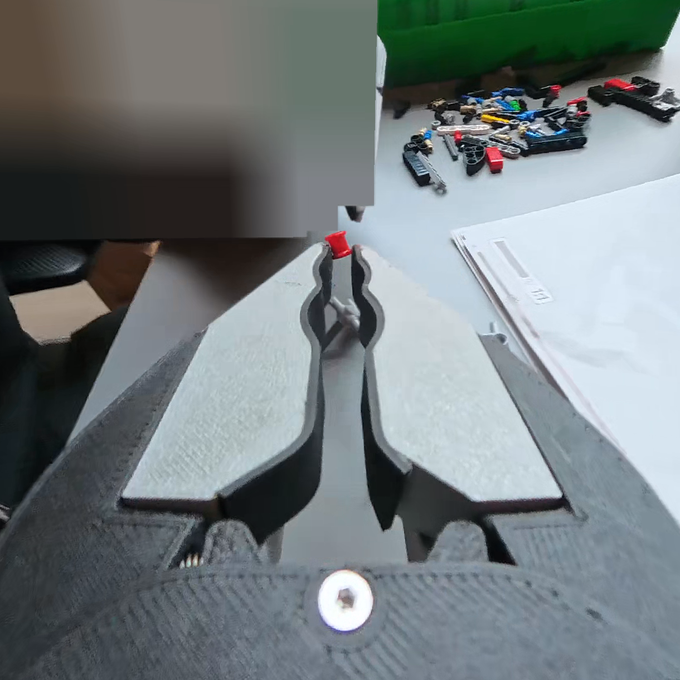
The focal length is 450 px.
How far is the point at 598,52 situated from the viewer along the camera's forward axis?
37.2cm

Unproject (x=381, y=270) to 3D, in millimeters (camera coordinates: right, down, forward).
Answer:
(11, -19, 118)

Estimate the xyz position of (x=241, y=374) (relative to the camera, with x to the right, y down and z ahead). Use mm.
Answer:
(-19, 6, 86)

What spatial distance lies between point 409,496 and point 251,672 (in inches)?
1.28

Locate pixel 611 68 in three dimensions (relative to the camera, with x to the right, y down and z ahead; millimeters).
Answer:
(235, -236, 361)

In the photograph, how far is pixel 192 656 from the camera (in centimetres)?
4.9

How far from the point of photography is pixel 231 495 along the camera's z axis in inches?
2.65

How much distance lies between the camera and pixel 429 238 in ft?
0.882

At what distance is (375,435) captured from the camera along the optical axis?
0.076m

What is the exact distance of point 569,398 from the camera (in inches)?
7.27

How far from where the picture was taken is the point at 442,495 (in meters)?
0.068

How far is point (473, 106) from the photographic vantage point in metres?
0.349

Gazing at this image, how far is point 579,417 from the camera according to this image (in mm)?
79

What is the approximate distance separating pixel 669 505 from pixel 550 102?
1.036ft

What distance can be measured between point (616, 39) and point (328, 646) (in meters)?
0.493
